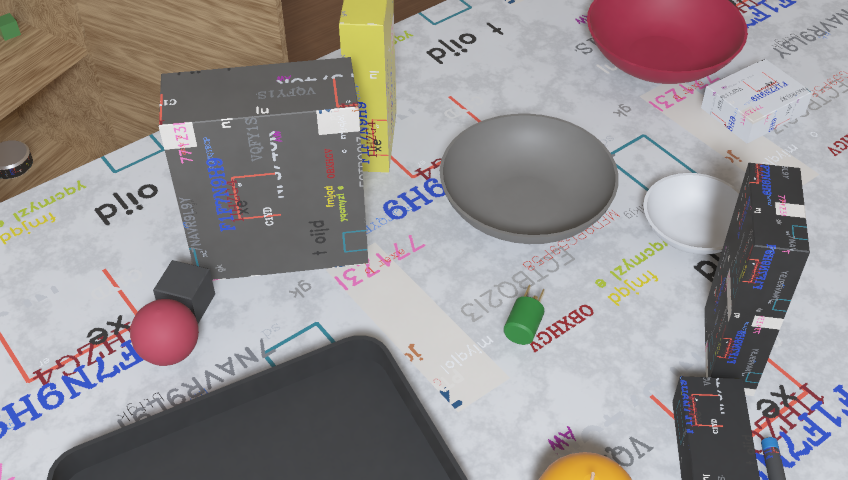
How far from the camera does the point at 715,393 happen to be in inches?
32.44

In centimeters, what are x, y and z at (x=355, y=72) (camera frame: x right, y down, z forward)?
(-6.1, -15.0, 95.6)

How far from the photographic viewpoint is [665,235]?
0.951 m

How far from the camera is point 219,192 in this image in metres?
0.875

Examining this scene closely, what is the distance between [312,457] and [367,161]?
0.324m

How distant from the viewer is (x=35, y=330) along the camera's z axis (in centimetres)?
91.6

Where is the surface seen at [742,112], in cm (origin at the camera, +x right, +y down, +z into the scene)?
(31.6, -12.7, 106.0)

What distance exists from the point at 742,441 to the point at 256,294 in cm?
42.5

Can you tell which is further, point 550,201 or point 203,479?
point 550,201

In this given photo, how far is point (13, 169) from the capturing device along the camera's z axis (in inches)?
83.42

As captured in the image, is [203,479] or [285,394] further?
[285,394]

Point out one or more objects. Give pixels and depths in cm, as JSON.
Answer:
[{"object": "bowl", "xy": [691, 211], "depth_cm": 100.3}]

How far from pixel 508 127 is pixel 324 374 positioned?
32.2cm

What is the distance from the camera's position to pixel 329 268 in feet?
3.157

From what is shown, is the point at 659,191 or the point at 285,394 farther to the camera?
the point at 659,191

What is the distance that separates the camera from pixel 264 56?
5.626 feet

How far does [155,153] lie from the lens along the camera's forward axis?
3.499ft

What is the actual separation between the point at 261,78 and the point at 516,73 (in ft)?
1.242
